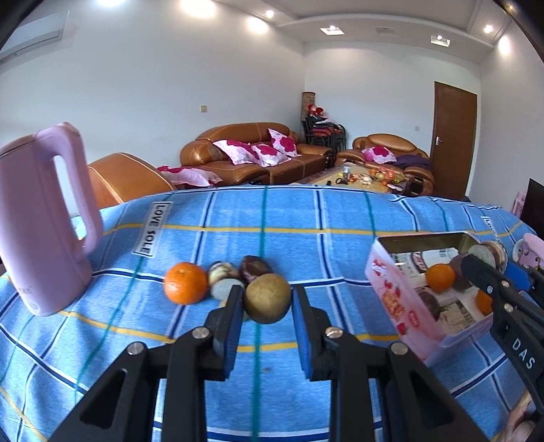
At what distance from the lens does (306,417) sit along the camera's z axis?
0.10m

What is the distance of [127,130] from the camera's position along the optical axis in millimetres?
1654

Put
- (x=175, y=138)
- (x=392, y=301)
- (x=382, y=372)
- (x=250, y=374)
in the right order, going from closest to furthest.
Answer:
1. (x=382, y=372)
2. (x=250, y=374)
3. (x=392, y=301)
4. (x=175, y=138)

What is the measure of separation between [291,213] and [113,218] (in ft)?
0.95

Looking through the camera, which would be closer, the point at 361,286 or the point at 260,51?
the point at 361,286

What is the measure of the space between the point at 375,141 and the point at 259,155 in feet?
7.16

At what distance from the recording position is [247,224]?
28.5cm

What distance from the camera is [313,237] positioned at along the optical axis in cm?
28.0

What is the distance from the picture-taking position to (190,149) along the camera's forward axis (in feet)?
7.16

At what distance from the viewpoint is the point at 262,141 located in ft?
9.18

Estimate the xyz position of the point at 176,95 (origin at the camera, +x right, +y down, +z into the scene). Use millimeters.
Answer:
(-1033, -1415, 1959)

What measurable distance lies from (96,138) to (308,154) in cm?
272.8

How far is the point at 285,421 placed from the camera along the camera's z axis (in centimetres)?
10.0

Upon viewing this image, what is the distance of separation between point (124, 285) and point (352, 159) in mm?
3320

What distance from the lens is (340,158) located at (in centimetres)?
312.2

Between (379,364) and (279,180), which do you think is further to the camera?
(279,180)

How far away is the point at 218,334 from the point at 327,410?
11.1 cm

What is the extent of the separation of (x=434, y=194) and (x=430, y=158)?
2.362 feet

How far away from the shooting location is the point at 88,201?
17.7 centimetres

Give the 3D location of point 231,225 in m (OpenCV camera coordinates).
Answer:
(-0.053, 0.006, 0.283)

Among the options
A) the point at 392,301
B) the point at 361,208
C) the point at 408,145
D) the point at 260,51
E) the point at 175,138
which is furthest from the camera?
the point at 408,145

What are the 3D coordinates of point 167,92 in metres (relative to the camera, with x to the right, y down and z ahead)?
(-1.105, -1.409, 1.862)

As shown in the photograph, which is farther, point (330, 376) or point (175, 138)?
point (175, 138)
